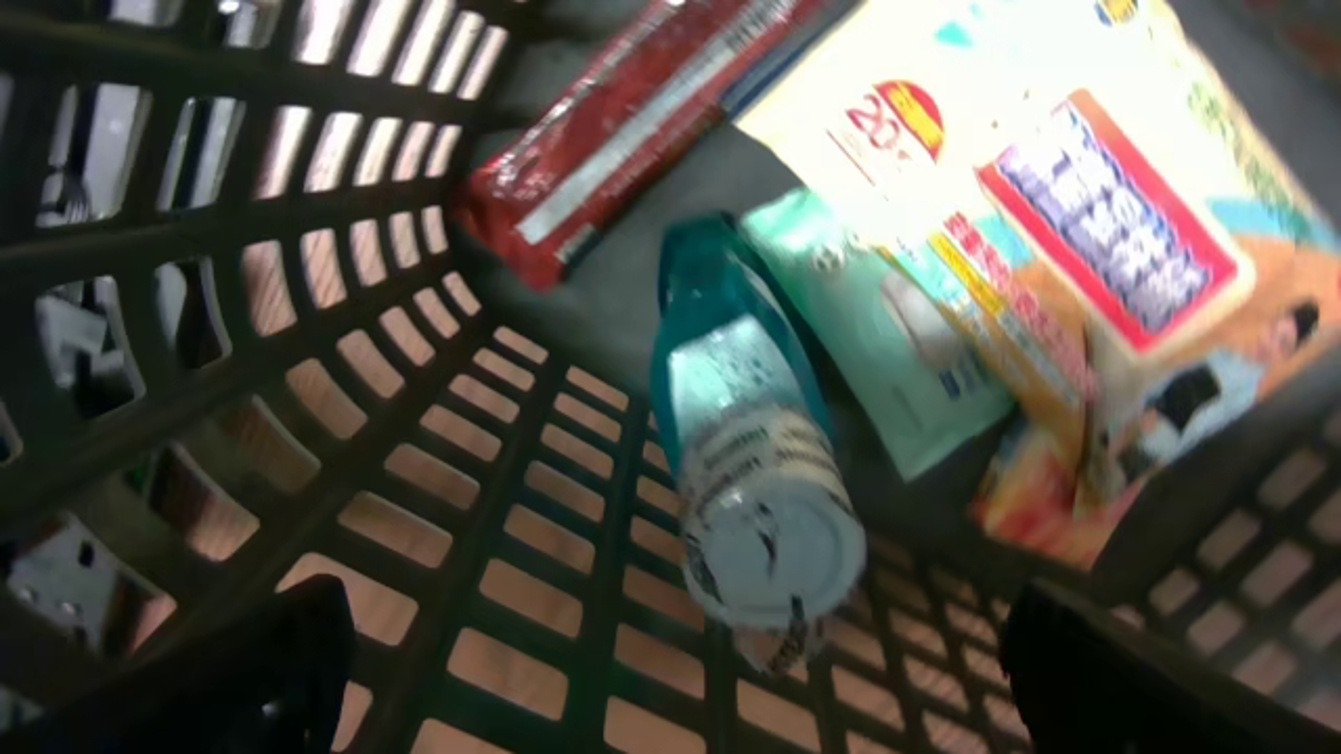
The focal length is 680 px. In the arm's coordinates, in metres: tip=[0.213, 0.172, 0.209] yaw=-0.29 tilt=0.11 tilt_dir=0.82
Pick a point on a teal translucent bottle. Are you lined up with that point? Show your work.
Teal translucent bottle: at (776, 537)
Spot straight below the gripper: (662, 495)
Offset right in the picture ≈ 0.019 m
Offset up in the picture ≈ -0.001 m
Picture right, in the arm's axes = (cos(yaw), sin(yaw)) = (cos(-0.29), sin(-0.29)) = (0.958, -0.286)
Picture up, in the arm's axes = (-sin(yaw), cos(yaw)) = (0.286, 0.958)
Move = offset right · picture right + offset up · picture up = 0.019 · (0.958, -0.286) + (-0.001) · (0.286, 0.958) = (0.018, -0.006) m
Target = tip + move = (0.213, 0.172) + (0.018, -0.006) = (0.231, 0.166) m
Length of the move = √(0.018² + (-0.006)²) = 0.019 m
Lined up (within 0.02 m)? 0.019 < 0.02, so yes
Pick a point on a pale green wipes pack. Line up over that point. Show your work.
Pale green wipes pack: at (933, 398)
Spot straight below the gripper: (662, 495)
Offset right in the picture ≈ 0.109 m
Offset up in the picture ≈ -0.034 m, ignoring height (the point only appears above the landing spot because of the viewpoint)
Picture right, in the arm's axes = (cos(yaw), sin(yaw)) = (cos(-0.29), sin(-0.29)) = (0.958, -0.286)
Picture up, in the arm's axes = (-sin(yaw), cos(yaw)) = (0.286, 0.958)
Move = offset right · picture right + offset up · picture up = 0.109 · (0.958, -0.286) + (-0.034) · (0.286, 0.958) = (0.095, -0.064) m
Target = tip + move = (0.213, 0.172) + (0.095, -0.064) = (0.308, 0.108) m
Length of the move = √(0.095² + (-0.064)²) = 0.115 m
Lined up to begin with (within 0.02 m)? 0.115 ≥ 0.02, so no
